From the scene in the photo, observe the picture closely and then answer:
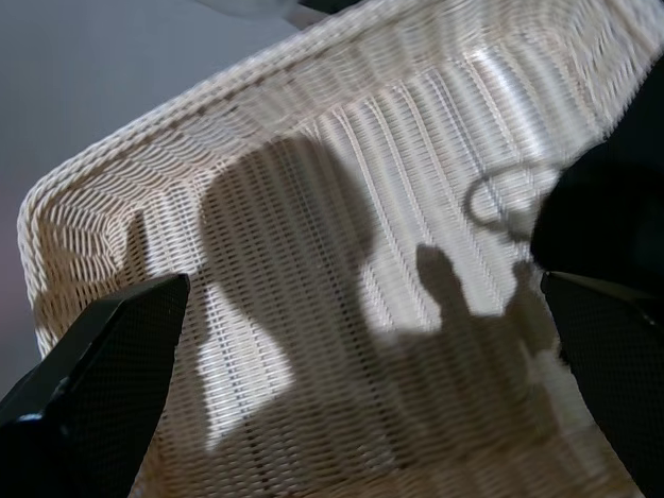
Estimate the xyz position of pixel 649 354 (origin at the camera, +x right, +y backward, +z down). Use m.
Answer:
(0.054, -0.070, 0.018)

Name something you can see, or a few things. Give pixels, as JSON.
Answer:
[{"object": "black cloth", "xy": [617, 216]}]

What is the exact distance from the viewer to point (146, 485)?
11.76 inches

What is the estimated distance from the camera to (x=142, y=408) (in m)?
0.082

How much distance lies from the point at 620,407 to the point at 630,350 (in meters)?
0.013

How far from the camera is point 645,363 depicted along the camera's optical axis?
7.1 centimetres

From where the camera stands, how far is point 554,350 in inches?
10.02

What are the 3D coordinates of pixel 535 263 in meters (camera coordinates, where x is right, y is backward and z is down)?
(0.128, -0.260, 0.009)

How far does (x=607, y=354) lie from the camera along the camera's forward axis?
0.267 feet

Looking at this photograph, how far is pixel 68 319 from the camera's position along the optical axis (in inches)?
12.17

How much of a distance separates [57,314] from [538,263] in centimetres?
33.7

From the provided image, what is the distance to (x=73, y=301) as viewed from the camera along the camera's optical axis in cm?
31.9

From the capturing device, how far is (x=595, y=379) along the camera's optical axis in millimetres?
87
